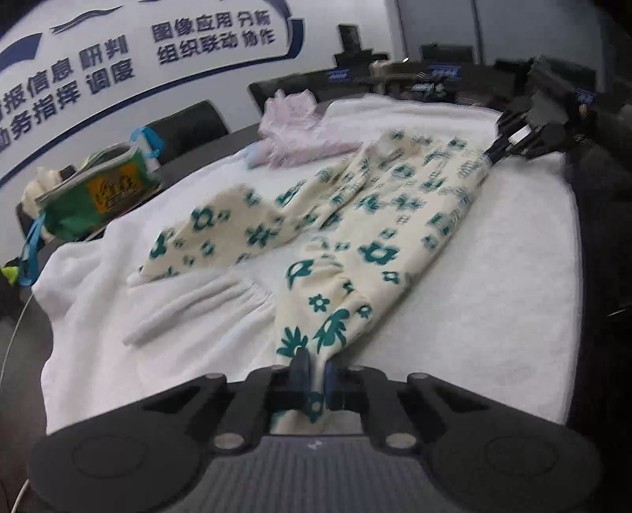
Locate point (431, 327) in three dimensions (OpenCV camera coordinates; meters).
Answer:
(0.078, 0.028, 0.190)

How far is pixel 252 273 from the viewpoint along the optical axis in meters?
0.27

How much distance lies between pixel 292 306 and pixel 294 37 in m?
3.79

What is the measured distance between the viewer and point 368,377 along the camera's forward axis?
0.326ft

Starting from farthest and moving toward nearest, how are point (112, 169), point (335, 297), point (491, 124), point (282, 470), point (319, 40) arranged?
1. point (319, 40)
2. point (491, 124)
3. point (112, 169)
4. point (335, 297)
5. point (282, 470)

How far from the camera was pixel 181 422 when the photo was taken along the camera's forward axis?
63 mm

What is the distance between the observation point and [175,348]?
0.22 meters

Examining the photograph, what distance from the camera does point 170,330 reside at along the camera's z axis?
23.3 cm

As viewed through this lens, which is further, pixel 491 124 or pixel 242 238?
pixel 491 124

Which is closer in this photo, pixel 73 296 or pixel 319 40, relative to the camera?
pixel 73 296

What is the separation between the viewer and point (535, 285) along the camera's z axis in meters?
0.20

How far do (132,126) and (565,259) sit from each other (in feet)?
9.02

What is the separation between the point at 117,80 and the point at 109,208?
2179 millimetres

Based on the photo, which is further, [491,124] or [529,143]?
[491,124]

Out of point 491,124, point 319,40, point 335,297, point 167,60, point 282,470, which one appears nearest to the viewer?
point 282,470

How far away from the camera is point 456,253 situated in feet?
0.79

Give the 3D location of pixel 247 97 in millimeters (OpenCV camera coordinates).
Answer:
(-719, -1954, 2510)

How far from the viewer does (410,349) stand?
18.1 cm

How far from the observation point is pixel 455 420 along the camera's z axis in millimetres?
64

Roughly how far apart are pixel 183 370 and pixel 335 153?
0.45m

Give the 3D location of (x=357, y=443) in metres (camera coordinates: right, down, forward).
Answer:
(0.009, 0.036, 0.061)

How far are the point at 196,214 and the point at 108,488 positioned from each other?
260 millimetres

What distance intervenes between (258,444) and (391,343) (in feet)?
0.46
